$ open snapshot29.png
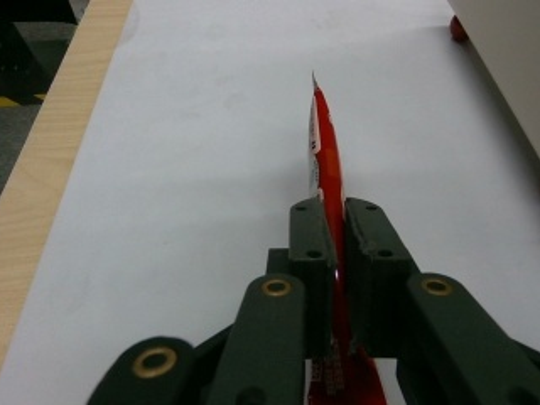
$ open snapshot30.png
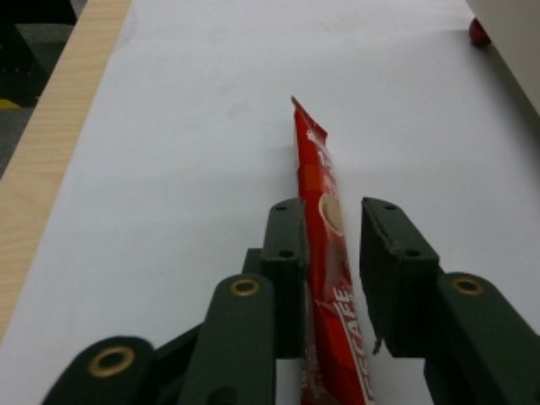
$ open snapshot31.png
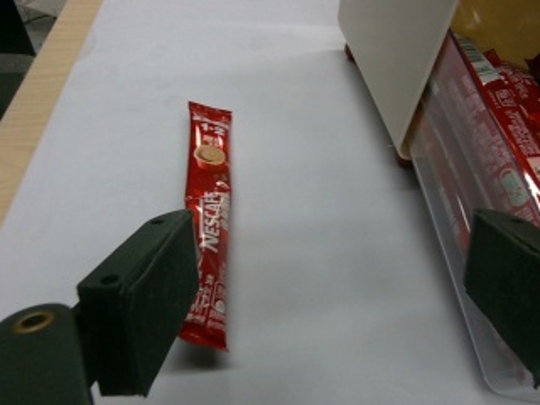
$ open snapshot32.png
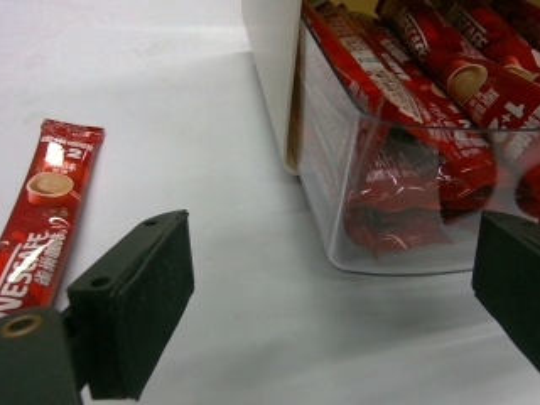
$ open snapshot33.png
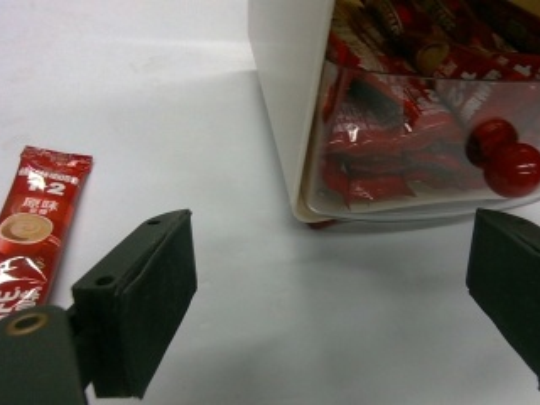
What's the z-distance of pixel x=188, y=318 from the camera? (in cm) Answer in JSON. {"result_cm": 13.1}
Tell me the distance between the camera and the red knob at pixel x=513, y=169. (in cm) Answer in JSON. {"result_cm": 10.5}
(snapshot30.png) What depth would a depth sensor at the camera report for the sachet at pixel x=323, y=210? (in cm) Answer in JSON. {"result_cm": 9.9}
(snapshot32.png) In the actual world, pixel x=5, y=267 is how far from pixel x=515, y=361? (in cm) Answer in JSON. {"result_cm": 17.7}
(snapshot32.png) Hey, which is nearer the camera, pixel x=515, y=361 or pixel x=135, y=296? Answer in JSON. {"result": "pixel x=135, y=296"}
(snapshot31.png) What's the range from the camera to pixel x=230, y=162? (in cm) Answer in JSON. {"result_cm": 20.6}
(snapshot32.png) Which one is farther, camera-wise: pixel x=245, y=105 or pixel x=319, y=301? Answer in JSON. {"result": "pixel x=245, y=105"}
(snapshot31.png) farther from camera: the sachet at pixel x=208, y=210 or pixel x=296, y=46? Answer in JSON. {"result": "pixel x=296, y=46"}
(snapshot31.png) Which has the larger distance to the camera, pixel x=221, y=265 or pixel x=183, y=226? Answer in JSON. {"result": "pixel x=221, y=265"}
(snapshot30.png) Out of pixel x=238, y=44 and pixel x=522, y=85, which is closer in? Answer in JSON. {"result": "pixel x=522, y=85"}
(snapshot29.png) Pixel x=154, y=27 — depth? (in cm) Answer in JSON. {"result_cm": 23.1}
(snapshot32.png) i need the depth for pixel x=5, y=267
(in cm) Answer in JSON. {"result_cm": 12.8}
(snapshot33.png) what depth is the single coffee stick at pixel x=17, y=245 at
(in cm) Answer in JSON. {"result_cm": 13.4}
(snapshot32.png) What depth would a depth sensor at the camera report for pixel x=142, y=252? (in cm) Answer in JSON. {"result_cm": 7.6}
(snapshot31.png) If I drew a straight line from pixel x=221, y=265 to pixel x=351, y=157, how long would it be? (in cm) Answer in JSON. {"result_cm": 10.6}
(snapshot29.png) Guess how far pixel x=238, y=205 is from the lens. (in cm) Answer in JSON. {"result_cm": 15.0}
